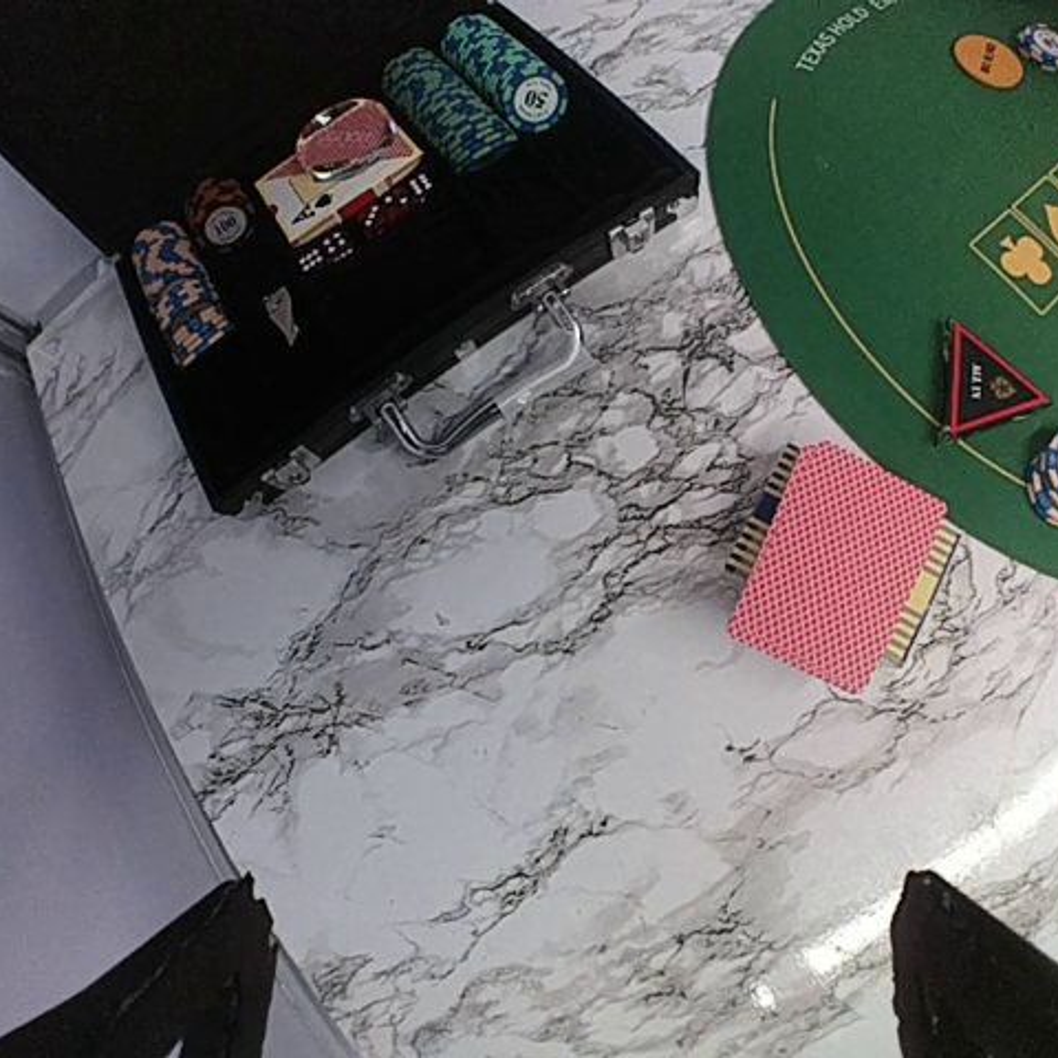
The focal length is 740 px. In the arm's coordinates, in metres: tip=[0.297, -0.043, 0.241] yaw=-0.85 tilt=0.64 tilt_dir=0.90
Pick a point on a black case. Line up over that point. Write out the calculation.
Black case: pixel (113, 100)
Where the gripper would land: (648, 765)
Gap right in the image ≈ -0.262 m
Gap up in the image ≈ 0.332 m
Image right, in the arm's axes = (cos(yaw), sin(yaw)) = (cos(-0.85), sin(-0.85)) = (0.660, -0.751)
Image up, in the arm's axes = (-sin(yaw), cos(yaw)) = (0.751, 0.660)
Move = gap right * image right + gap up * image up = -0.262 * (0.660, -0.751) + 0.332 * (0.751, 0.660) = (0.076, 0.416) m
Goal = tip + move = (0.297, -0.043) + (0.076, 0.416) = (0.373, 0.373) m
Distance to move = sqrt(0.076^2 + 0.416^2) = 0.423 m
Already lined up (within 0.02 m)? 0.423 >= 0.02, so no
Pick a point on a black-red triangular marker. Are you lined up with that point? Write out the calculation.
Black-red triangular marker: pixel (986, 395)
Where the gripper would land: (648, 765)
Gap right in the image ≈ 0.173 m
Gap up in the image ≈ 0.165 m
Image right, in the arm's axes = (cos(yaw), sin(yaw)) = (cos(-0.85), sin(-0.85)) = (0.660, -0.751)
Image up, in the arm's axes = (-sin(yaw), cos(yaw)) = (0.751, 0.660)
Move = gap right * image right + gap up * image up = 0.173 * (0.660, -0.751) + 0.165 * (0.751, 0.660) = (0.238, -0.021) m
Goal = tip + move = (0.297, -0.043) + (0.238, -0.021) = (0.535, -0.064) m
Distance to move = sqrt(0.238^2 + (-0.021)^2) = 0.239 m
Lined up (within 0.02 m)? 0.239 >= 0.02, so no
